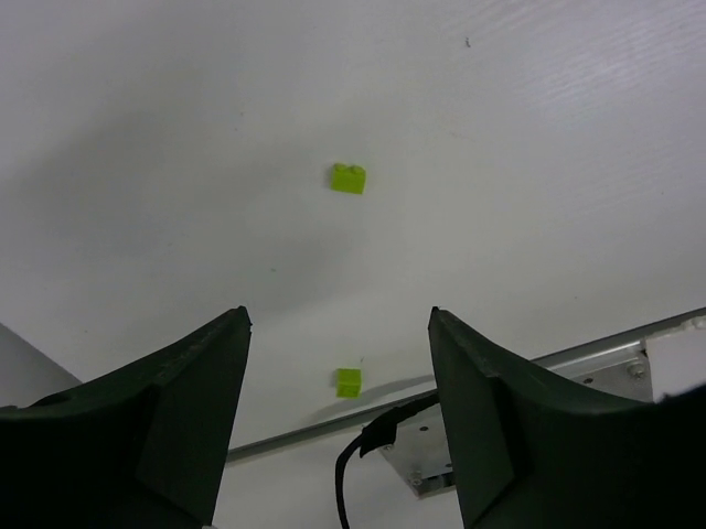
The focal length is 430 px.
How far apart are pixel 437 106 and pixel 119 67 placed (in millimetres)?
134

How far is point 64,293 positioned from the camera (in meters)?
0.246

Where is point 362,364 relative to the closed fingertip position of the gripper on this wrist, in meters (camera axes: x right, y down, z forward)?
(0.010, 0.048, 0.141)

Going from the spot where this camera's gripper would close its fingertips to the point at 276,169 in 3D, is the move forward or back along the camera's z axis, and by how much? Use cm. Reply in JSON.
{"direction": "forward", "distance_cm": 5.5}

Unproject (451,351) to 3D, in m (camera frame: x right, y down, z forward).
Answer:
(0.025, 0.023, 0.117)

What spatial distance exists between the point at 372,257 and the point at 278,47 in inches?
4.42

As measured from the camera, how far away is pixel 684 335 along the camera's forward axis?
0.891 feet

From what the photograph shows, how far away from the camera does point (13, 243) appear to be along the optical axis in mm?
225

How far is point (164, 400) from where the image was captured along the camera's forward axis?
0.085 m

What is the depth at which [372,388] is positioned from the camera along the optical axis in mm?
306

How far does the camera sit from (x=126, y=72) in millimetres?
177

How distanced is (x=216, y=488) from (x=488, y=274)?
0.592 ft

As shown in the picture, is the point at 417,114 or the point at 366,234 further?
the point at 366,234

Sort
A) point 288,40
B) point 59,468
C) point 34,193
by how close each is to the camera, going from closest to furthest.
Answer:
point 59,468, point 288,40, point 34,193

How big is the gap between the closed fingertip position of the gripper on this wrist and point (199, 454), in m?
0.062

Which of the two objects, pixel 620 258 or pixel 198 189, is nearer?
pixel 198 189

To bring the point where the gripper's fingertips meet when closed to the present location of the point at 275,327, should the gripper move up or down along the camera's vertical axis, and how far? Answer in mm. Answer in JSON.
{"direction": "down", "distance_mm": 20}

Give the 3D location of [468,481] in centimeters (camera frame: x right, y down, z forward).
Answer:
(2.6, 5.2, 10.2)

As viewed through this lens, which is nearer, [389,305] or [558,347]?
[389,305]

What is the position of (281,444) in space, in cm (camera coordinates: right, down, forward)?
(-5.9, 14.1, 33.8)

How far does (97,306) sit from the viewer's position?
253 mm

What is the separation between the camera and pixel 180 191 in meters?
0.210

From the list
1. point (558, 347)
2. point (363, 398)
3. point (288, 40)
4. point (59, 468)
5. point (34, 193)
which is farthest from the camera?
point (363, 398)

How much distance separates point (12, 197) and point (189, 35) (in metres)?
0.124

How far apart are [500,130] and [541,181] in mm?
36

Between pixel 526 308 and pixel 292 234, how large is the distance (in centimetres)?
14.8

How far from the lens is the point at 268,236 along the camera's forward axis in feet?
0.743
